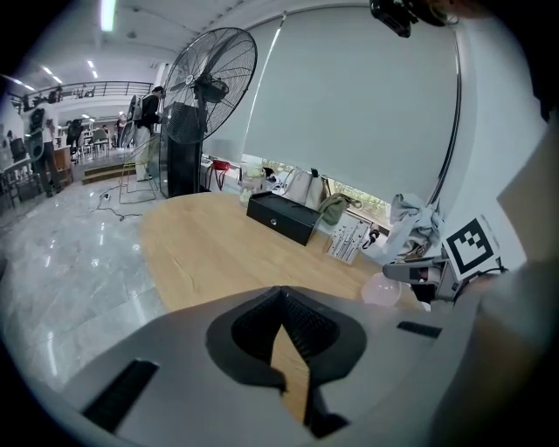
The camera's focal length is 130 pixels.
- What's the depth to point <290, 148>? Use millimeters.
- ~1042 mm
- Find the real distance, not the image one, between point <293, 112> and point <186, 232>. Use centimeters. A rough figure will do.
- ~120 cm
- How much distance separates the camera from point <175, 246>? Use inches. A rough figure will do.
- ~10 in
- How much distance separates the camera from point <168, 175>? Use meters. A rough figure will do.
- ~1.07 m
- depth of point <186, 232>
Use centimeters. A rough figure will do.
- ~32 cm
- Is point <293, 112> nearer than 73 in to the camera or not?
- yes
